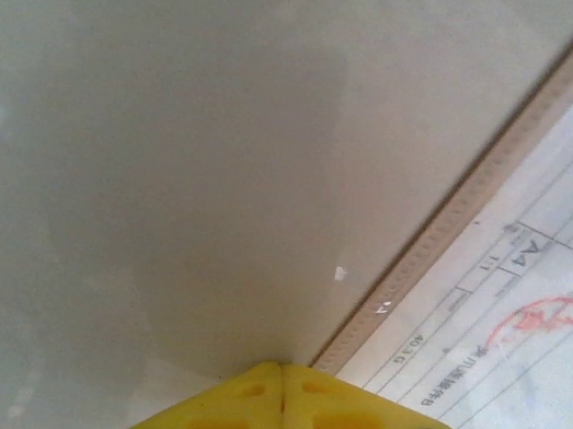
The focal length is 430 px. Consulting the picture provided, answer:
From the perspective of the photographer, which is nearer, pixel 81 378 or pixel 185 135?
pixel 185 135

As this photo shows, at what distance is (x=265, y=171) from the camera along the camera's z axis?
63 mm

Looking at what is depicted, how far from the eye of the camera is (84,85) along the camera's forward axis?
0.05m

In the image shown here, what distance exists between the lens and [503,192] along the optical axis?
7.5cm

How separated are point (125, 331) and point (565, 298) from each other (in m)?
0.10

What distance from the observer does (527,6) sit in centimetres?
5.9

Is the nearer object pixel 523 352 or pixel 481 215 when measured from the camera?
pixel 481 215

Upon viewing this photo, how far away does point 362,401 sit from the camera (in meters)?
0.07

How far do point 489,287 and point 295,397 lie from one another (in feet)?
0.15

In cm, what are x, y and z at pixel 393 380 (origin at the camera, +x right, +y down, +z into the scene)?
(2.6, 4.0, 10.2)

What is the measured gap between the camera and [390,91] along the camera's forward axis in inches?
2.42

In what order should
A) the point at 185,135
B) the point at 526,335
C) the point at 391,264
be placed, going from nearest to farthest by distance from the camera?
the point at 185,135, the point at 391,264, the point at 526,335

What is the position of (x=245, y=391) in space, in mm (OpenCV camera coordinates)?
(-7, 32, 78)

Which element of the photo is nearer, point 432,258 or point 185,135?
point 185,135

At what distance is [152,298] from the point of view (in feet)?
0.24

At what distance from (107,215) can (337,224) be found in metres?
0.04

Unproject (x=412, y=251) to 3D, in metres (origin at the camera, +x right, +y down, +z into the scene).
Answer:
(0.023, 0.007, 0.079)

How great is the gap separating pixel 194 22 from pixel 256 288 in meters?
0.04

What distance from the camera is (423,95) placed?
0.06 metres

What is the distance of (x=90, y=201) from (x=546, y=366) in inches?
4.60

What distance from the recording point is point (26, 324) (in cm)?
7.1

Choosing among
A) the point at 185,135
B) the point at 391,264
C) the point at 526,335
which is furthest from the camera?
the point at 526,335

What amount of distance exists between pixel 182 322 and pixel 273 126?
40mm
